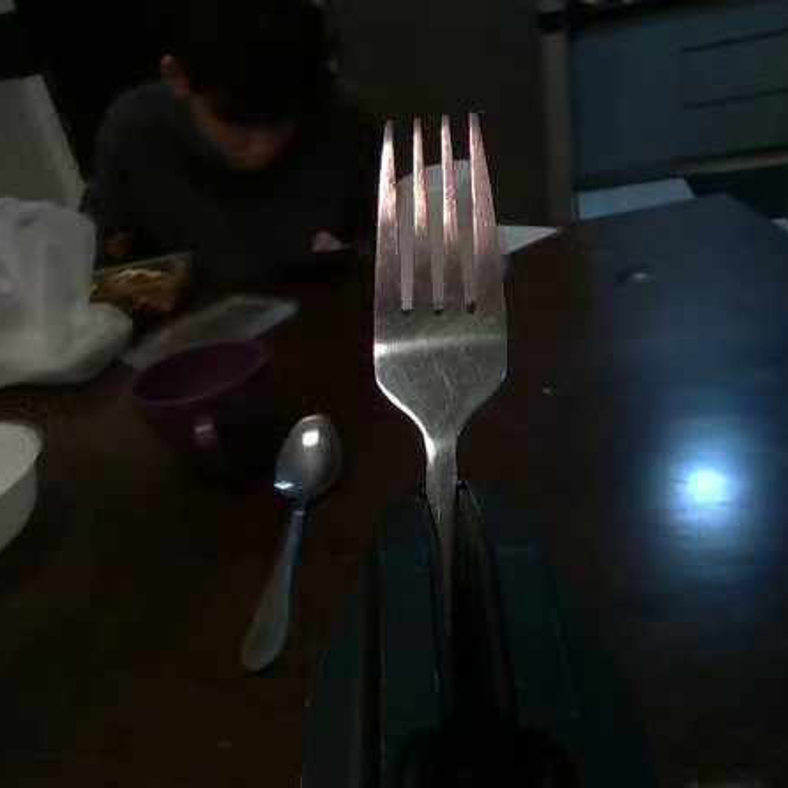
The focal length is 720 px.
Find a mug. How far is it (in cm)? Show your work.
Position in the image: (195, 414)
Edge pixels: (151, 428), (274, 397)
Size in pixels = sqrt((274 - 151)**2 + (428 - 397)**2) = 127 px
True size ~ 8.2 cm
Depth = focal length * true size / size in pixels = 720 * 8.2 / 127 = 46.5 cm
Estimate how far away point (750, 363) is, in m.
0.460
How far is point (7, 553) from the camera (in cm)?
44.3
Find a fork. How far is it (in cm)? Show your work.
Position in the image: (439, 290)
Edge pixels: (377, 375), (504, 375)
Size in pixels = 504 - 377 = 127 px
True size ~ 2.1 cm
Depth = focal length * true size / size in pixels = 720 * 2.1 / 127 = 11.9 cm
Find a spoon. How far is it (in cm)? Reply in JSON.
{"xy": [310, 460], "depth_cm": 43.1}
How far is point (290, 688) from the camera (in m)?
0.300
